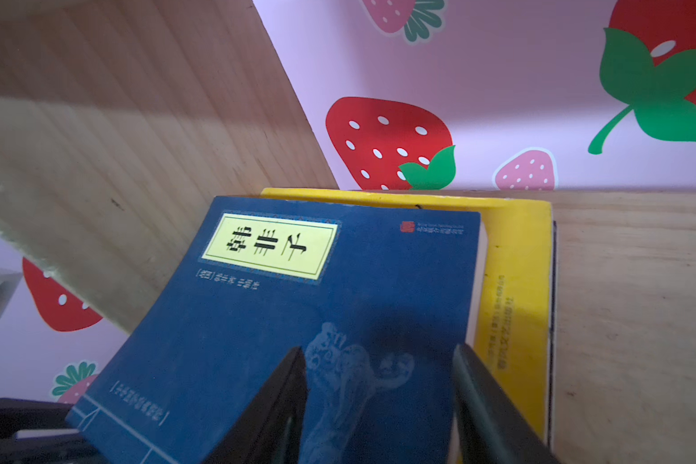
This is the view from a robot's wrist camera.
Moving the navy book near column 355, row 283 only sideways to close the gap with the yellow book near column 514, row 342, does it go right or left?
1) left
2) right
2) right
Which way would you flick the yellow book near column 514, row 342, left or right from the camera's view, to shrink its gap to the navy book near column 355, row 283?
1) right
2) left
2) left
